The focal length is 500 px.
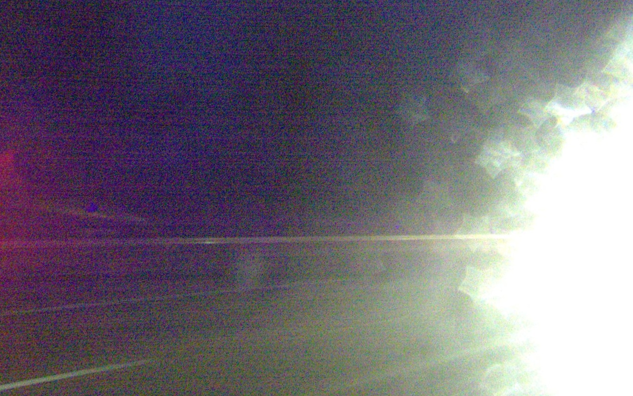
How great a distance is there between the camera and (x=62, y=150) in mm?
35966

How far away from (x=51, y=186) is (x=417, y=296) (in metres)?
31.7

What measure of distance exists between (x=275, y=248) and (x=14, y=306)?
22093 mm

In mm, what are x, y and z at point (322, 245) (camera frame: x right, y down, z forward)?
(363, 2898, 31288)

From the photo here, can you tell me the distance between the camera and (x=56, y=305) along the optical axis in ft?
26.1

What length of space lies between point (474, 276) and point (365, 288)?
3.84 m

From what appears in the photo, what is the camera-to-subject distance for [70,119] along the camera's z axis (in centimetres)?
3644

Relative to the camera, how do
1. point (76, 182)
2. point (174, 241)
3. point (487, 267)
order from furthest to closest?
point (76, 182) > point (174, 241) > point (487, 267)

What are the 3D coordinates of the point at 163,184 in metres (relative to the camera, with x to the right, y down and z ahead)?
(-17.52, -1.38, 56.90)

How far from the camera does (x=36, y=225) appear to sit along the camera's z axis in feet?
75.0

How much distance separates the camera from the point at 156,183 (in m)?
56.8

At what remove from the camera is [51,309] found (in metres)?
7.79

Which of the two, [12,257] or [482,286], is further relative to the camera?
[12,257]

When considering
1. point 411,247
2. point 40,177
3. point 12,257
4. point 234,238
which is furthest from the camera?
point 40,177

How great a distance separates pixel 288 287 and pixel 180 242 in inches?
694

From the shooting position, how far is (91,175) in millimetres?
43494

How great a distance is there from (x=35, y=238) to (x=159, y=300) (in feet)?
57.5

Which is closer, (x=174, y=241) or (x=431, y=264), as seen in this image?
(x=431, y=264)

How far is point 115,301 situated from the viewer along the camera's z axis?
8.58 metres

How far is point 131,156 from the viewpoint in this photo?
41679 millimetres

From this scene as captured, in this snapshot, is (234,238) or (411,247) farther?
(411,247)

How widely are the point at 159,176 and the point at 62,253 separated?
3450cm

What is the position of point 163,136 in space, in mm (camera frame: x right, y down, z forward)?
(-17909, -6926, 58333)
